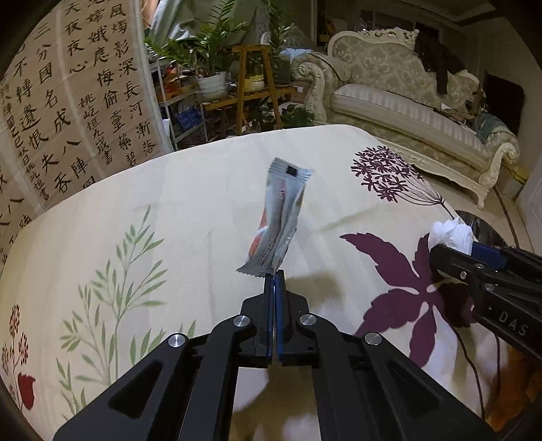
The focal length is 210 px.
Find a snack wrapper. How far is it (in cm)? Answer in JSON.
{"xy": [287, 179], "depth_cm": 11.3}
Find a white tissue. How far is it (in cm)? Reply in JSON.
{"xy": [446, 236], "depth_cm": 11.2}
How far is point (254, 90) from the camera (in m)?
0.931
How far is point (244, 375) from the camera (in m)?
0.099
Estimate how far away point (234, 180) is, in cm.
21.3
